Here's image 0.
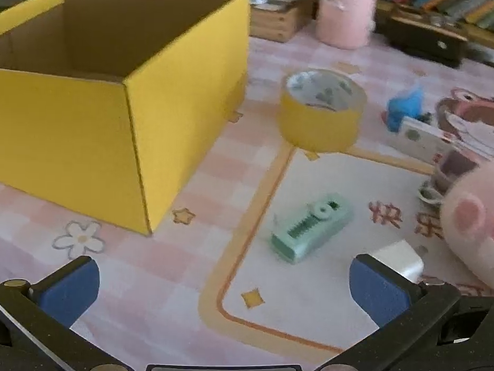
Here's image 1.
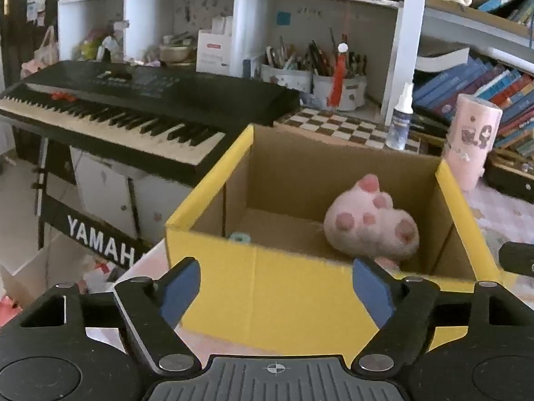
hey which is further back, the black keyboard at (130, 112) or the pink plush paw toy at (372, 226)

black keyboard

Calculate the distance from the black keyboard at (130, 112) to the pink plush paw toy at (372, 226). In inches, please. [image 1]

22.7

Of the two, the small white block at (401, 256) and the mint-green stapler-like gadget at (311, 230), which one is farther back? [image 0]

mint-green stapler-like gadget

